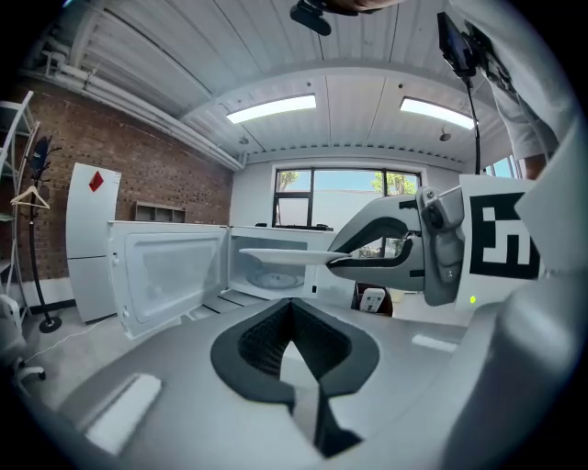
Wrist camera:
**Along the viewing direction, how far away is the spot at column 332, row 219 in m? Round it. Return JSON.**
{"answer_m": 3.0}

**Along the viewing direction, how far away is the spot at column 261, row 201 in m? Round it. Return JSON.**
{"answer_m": 3.1}

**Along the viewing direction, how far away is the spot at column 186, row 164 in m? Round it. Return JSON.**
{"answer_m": 2.0}

